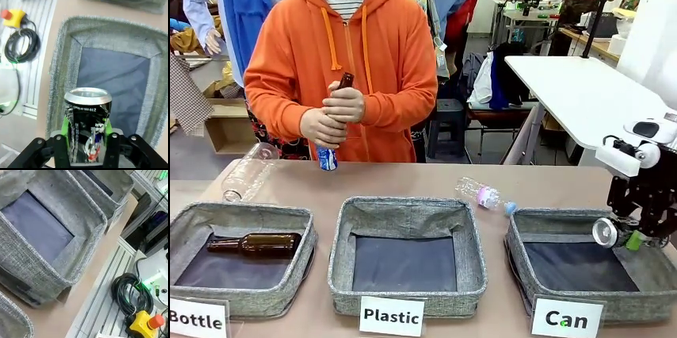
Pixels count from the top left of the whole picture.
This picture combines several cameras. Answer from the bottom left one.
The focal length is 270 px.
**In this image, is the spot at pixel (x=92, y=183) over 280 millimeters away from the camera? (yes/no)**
yes

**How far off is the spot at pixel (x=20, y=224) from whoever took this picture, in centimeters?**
Maybe 56.1 centimeters.

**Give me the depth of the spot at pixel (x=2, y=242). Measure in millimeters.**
Close to 398 millimeters.

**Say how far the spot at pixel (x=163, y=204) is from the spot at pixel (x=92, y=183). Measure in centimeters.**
Roughly 126.7 centimeters.

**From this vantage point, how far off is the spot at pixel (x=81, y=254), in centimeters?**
Maybe 56.7 centimeters.

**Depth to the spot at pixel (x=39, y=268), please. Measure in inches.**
About 16.0 inches.

